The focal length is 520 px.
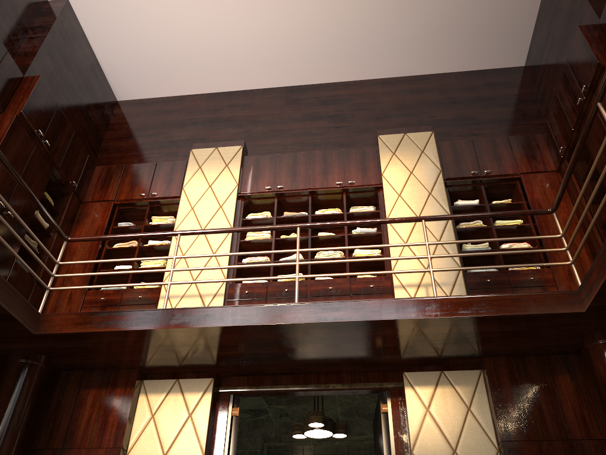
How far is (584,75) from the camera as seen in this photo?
4473 mm

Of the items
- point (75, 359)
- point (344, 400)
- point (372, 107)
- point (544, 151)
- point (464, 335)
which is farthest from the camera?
point (372, 107)

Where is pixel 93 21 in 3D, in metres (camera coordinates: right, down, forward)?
(-2.53, -2.49, 6.34)

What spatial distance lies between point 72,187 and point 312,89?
3.24 m

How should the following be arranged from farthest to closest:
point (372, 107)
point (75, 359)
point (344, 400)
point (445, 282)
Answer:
1. point (372, 107)
2. point (344, 400)
3. point (445, 282)
4. point (75, 359)

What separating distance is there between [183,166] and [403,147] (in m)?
2.41

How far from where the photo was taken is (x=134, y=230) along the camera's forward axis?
18.2 ft

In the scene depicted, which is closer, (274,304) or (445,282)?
(274,304)

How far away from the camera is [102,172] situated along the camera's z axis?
5.92m

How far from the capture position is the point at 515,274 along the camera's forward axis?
454 centimetres

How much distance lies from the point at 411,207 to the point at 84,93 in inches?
165

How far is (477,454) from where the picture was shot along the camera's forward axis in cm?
364

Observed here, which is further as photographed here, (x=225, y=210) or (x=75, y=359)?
(x=225, y=210)

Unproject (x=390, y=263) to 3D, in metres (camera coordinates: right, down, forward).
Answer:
(0.79, 0.32, 4.73)

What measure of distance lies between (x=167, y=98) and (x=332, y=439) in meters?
4.84

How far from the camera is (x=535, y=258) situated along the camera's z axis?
4.82 metres

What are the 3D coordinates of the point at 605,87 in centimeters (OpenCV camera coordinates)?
(177, -81, 307)

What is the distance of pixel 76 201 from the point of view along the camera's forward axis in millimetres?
5575

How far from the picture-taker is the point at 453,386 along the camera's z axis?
13.0ft

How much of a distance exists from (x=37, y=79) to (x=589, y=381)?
5358 millimetres

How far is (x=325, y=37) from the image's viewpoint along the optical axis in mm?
6468

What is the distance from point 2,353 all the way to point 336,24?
4.93m

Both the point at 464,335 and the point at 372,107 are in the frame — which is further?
the point at 372,107
